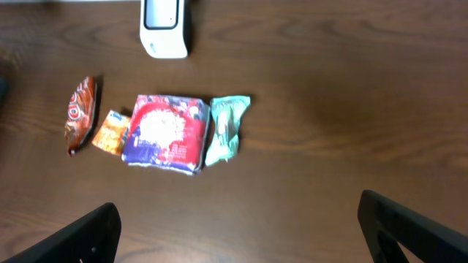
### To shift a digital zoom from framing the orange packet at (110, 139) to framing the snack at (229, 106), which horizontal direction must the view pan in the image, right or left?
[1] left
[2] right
2

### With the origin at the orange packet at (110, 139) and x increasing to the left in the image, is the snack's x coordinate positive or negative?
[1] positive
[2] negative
2

